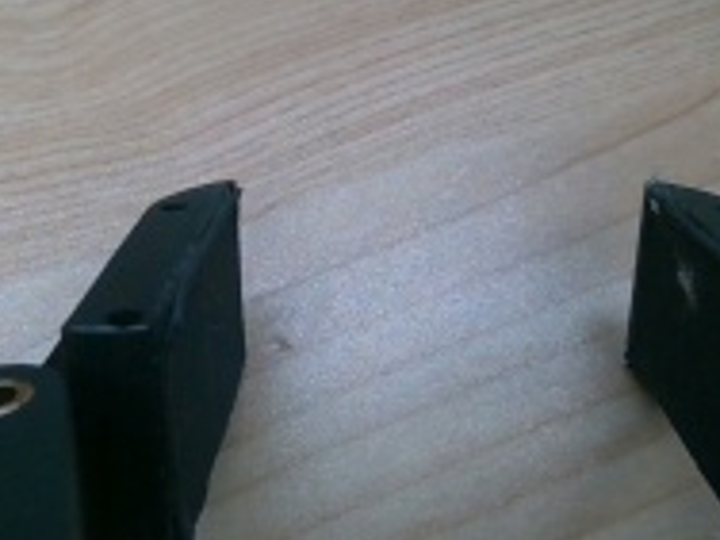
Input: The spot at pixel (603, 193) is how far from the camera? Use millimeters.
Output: Its depth is about 120 millimeters.
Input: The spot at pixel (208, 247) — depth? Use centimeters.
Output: The depth is 8.1 centimeters.
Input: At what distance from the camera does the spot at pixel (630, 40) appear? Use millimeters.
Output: 133 millimeters.
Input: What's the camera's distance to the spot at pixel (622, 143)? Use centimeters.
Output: About 12.4 centimeters.
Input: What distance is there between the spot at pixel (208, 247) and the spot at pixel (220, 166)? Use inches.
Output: Roughly 1.7 inches.
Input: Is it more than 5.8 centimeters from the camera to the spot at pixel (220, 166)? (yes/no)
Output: Yes
